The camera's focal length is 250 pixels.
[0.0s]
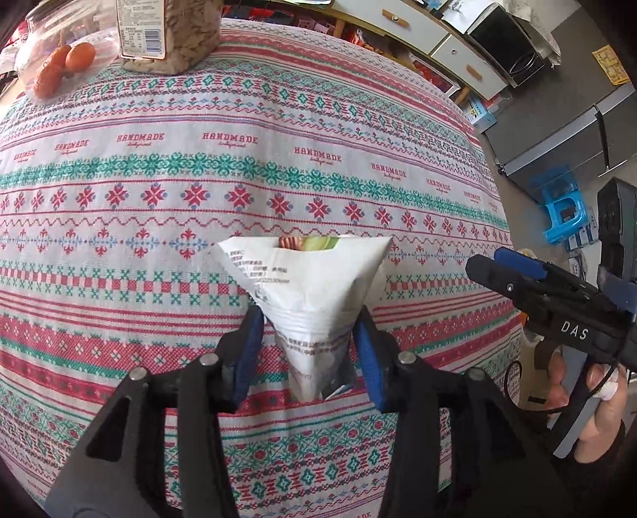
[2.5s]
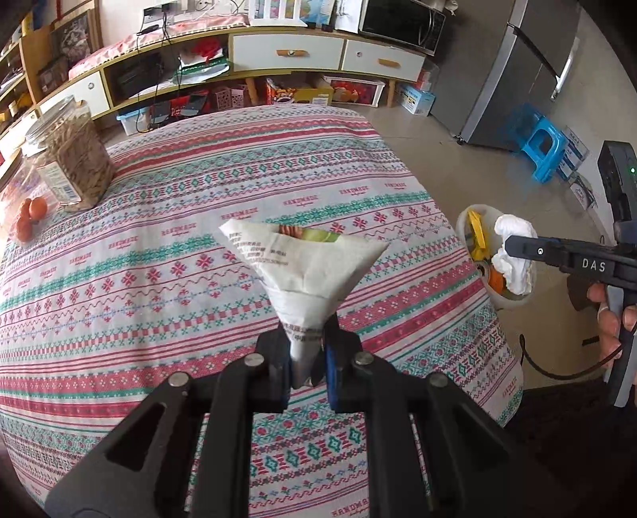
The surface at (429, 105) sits 115.9 centimeters from the camera.
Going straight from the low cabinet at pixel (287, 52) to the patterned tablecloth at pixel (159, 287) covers 101.7 centimeters.
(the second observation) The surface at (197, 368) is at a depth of 17.1 centimeters.
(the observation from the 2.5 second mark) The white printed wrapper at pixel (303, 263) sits 9.3 centimeters from the camera.
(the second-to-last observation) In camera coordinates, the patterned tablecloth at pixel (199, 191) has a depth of 14.0 centimeters.
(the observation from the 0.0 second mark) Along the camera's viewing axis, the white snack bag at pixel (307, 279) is 9.5 centimeters out.
